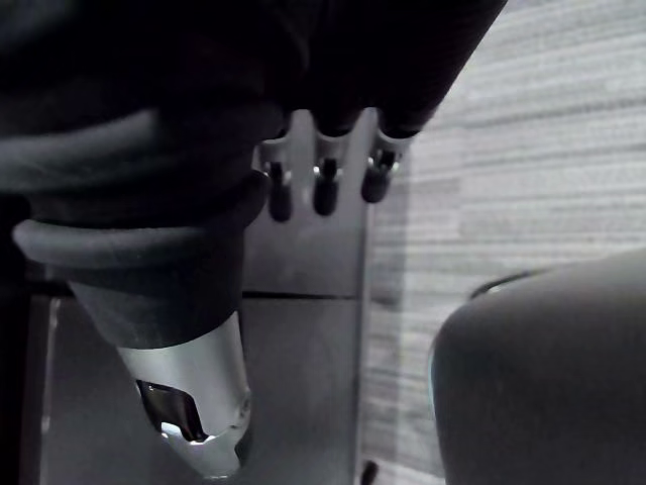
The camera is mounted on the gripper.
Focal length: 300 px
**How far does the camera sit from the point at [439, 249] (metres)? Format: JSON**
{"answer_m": 0.561}

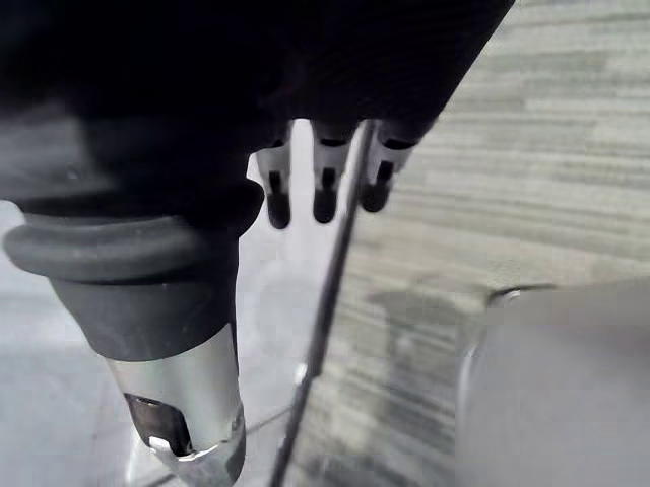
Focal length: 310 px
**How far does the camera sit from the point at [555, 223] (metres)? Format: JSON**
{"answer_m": 0.467}

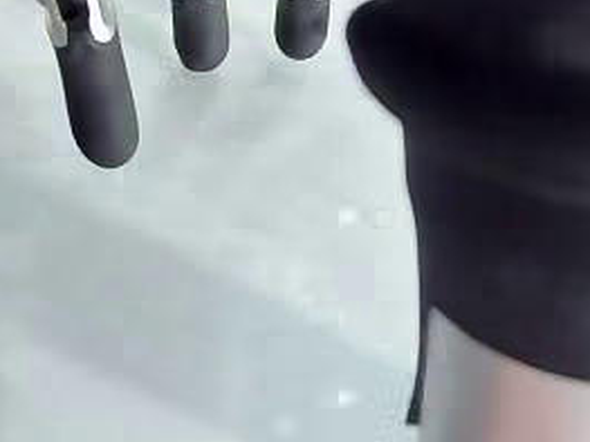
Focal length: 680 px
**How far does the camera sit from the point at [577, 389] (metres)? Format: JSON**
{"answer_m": 0.067}

